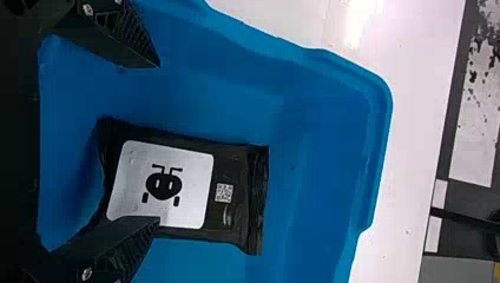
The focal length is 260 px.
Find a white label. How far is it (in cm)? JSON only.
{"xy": [164, 173], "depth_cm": 18.7}
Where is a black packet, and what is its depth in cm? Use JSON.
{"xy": [234, 223], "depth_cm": 20.5}
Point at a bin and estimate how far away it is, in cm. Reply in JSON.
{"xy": [242, 87], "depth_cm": 23.4}
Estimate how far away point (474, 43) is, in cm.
155.0
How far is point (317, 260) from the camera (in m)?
0.22
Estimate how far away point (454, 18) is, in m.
0.34
